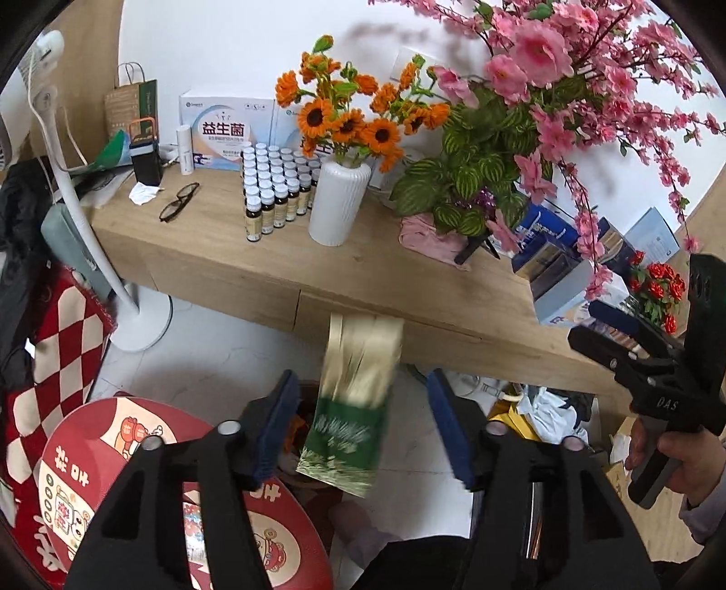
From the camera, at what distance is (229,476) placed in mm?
61

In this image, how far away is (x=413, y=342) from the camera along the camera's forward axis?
0.67 m

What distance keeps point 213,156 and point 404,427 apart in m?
1.04

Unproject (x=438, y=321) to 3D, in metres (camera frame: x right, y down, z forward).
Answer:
(0.168, 0.044, 0.596)

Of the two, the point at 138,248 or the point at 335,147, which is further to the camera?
the point at 138,248

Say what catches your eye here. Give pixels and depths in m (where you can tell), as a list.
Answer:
- crumpled white tissue (144, 193): 0.529 m
- red round tin (90, 439)
- pink cloth (431, 238): 0.708 m
- wooden shelf (254, 268): 0.536 m
- brown round bin (308, 390): 0.647 m
- white fan stand (135, 317): 0.760 m

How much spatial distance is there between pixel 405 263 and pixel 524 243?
0.41 m

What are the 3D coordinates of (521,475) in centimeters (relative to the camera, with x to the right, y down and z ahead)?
(4.7, 5.2, 6.1)

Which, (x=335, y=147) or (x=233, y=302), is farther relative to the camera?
(x=233, y=302)

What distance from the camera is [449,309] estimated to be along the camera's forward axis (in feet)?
2.03

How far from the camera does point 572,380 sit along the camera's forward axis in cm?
81.6

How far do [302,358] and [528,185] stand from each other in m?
0.86

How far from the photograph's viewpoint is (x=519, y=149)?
42.5 cm

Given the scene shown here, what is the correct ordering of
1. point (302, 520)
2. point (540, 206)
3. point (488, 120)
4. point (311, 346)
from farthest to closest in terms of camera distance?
1. point (311, 346)
2. point (540, 206)
3. point (488, 120)
4. point (302, 520)

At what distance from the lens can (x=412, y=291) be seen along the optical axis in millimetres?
617

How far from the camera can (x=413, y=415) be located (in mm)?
923

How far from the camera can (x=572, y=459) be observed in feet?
0.20

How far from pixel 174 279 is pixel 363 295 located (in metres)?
0.49
